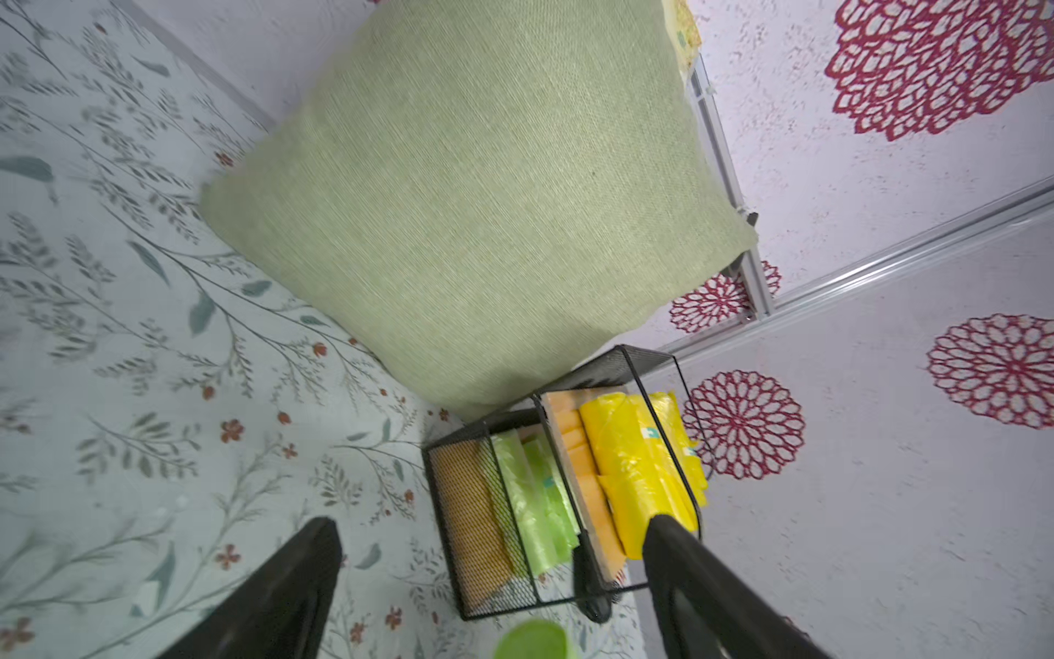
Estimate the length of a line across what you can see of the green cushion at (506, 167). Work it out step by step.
Physical size ≈ 34.3 cm
Edges: (311, 302), (673, 53)
Size in the image = √((673 − 311)² + (302 − 53)²) = 439 px
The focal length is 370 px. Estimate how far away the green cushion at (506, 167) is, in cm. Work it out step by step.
Depth = focal length × physical size / size in the image = 370 × 34.3 / 439 = 28.9 cm
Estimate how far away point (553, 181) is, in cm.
26.5
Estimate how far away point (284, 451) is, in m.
0.294
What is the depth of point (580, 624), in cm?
50.2
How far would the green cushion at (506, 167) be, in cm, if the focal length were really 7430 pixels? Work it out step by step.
Depth = focal length × physical size / size in the image = 7430 × 34.3 / 439 = 580.5 cm
